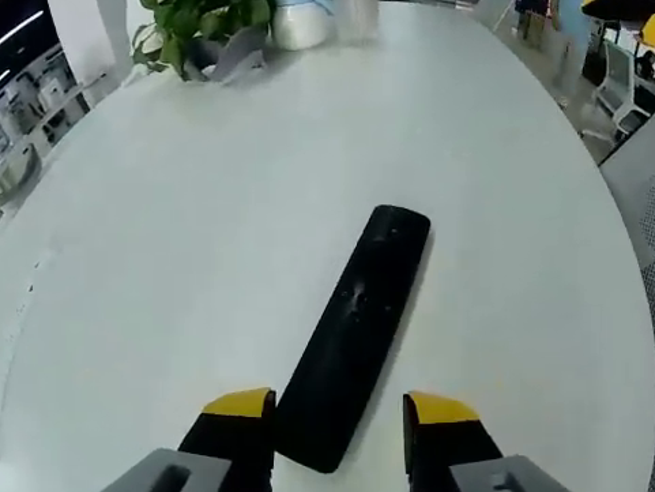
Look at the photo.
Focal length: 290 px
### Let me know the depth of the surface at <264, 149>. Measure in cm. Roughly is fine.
26 centimetres

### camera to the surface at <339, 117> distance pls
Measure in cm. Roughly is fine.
28 centimetres

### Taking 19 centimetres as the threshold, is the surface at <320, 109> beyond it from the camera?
yep

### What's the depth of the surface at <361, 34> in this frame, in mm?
414 millimetres

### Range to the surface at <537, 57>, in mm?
2573 millimetres

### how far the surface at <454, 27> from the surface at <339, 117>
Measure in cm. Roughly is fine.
64 centimetres

